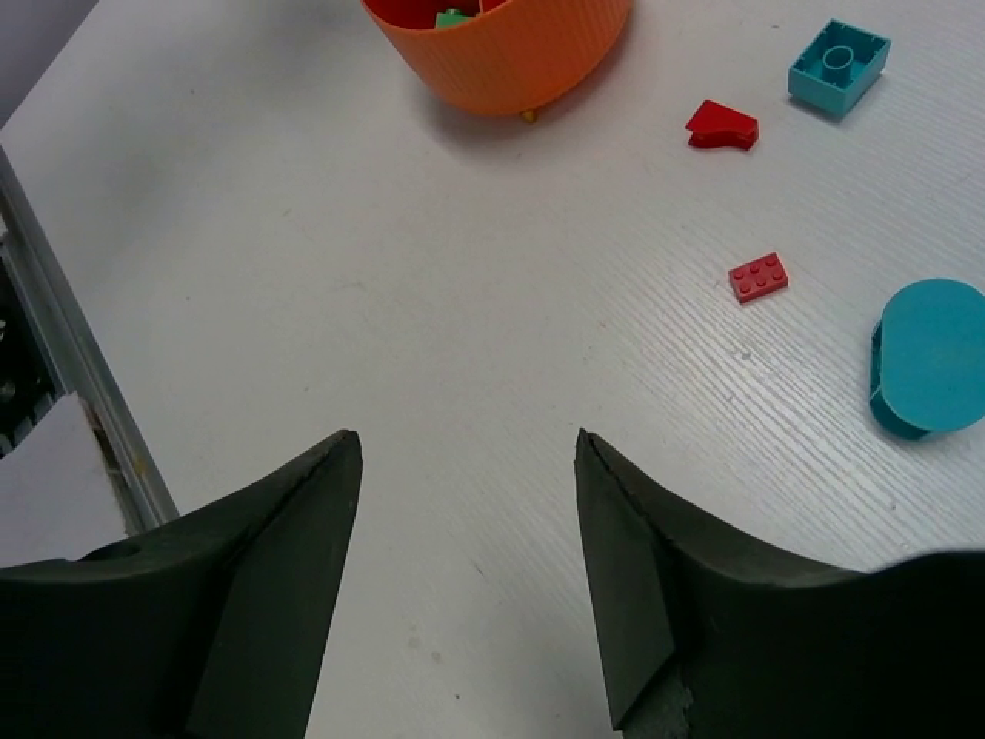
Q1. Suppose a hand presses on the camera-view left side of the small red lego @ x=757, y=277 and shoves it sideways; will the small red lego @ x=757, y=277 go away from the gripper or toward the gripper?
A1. away from the gripper

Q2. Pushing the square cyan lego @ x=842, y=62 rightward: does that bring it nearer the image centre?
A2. no

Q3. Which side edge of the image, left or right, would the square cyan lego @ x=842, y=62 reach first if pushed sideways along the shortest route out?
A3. right

